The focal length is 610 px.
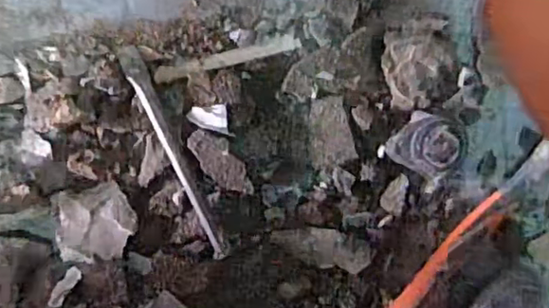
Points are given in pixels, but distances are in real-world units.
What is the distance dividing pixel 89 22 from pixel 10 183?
189 mm

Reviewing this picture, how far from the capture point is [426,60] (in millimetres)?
666

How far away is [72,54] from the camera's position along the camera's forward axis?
0.632 m

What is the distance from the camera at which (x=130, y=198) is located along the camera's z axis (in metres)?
0.652

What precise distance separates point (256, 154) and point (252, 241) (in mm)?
95

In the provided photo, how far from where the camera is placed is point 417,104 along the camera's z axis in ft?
2.209

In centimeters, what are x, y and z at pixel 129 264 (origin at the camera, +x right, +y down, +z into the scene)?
(-15.8, 12.1, 65.8)

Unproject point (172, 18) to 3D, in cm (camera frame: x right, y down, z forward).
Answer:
(-10.9, -14.4, 64.8)

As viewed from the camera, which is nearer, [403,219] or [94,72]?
[94,72]

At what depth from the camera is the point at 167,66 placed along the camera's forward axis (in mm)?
642

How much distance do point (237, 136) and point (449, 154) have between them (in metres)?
0.228

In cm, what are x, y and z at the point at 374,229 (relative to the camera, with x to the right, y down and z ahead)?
(11.1, 8.5, 68.5)

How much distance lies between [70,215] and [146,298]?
0.123 m

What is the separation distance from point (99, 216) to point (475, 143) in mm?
423

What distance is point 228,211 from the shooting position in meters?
0.661

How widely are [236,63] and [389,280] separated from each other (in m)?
0.296

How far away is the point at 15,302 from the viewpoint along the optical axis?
65.1cm

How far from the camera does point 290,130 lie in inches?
26.11

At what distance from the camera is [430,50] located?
2.188 feet
